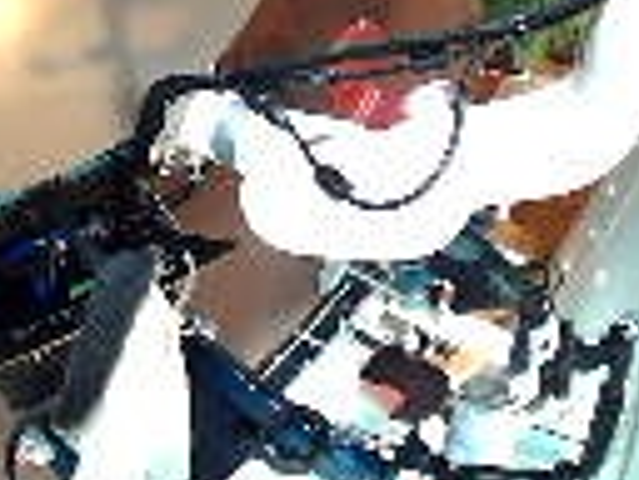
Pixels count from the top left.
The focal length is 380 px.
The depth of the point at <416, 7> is 2733 mm.
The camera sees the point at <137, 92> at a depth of 357 mm.
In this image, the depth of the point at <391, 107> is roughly 1584 mm.
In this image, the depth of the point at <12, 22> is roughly 210 mm.
